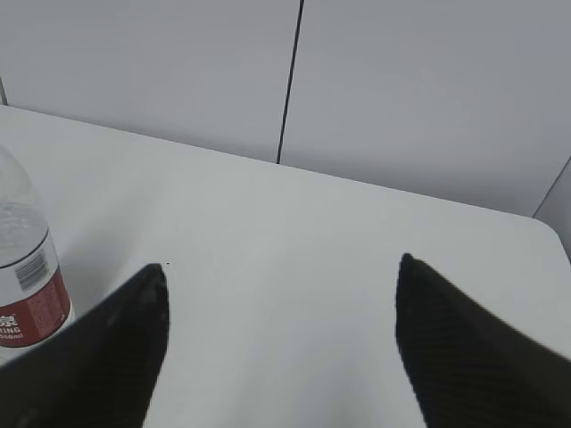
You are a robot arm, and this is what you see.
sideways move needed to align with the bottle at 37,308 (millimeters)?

Left 176 millimeters.

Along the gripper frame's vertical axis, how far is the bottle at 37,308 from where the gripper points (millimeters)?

Down 132 millimeters.

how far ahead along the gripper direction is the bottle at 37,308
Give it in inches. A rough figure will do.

Approximately 6 inches.

